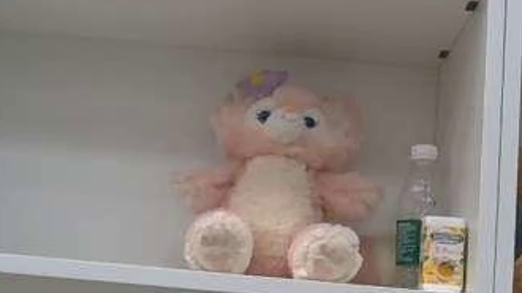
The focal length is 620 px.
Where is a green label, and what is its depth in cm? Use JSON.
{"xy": [408, 230], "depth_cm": 73.0}
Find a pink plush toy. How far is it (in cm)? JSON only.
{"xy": [290, 140], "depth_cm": 73.9}
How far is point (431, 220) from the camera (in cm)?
64.9
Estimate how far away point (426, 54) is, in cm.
84.3
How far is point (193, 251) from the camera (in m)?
0.623
